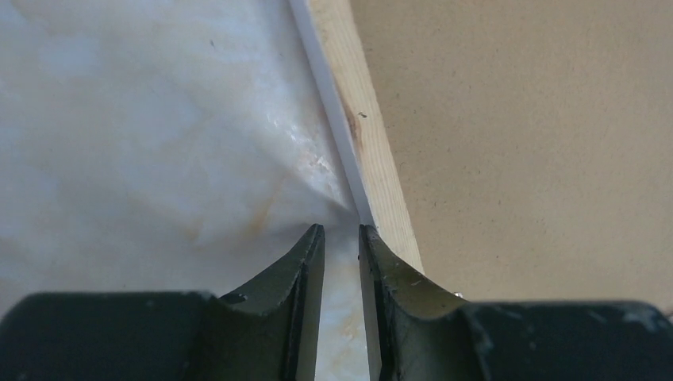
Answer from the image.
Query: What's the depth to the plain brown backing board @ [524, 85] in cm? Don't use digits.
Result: sixteen centimetres
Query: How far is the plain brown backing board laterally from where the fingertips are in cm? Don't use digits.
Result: right by nine centimetres
